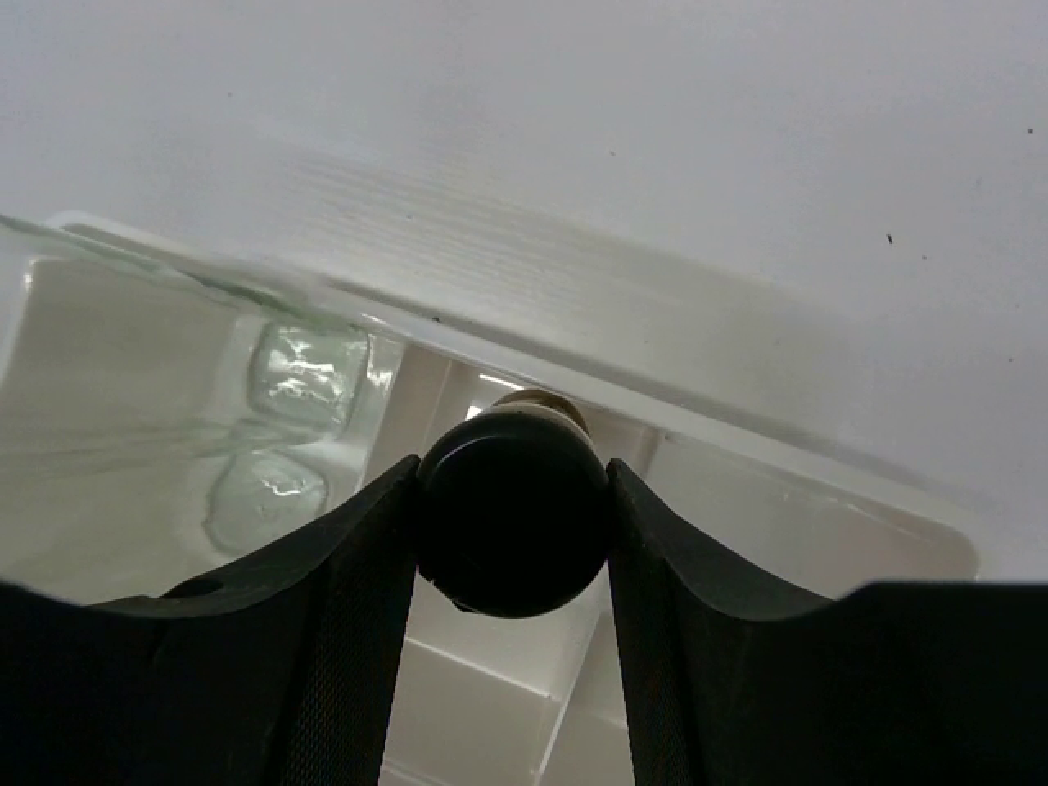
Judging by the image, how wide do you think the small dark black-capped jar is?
I'd estimate 4.1 centimetres.

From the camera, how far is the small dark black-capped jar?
12.2 centimetres from the camera.

